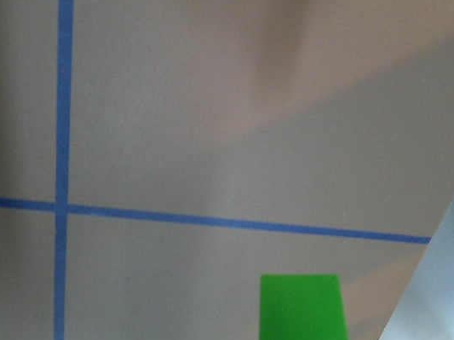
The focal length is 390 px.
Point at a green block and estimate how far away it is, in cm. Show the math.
Position in the image: (303, 335)
Opposite edges: (260, 330), (346, 330)
Apparent span = 346 - 260 = 86 px
Real span ≈ 3.0 cm
Depth = focal length × real span / apparent span = 390 × 3.0 / 86 = 13.6 cm
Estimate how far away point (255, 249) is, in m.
0.428
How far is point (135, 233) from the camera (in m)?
0.386
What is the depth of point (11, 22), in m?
0.282
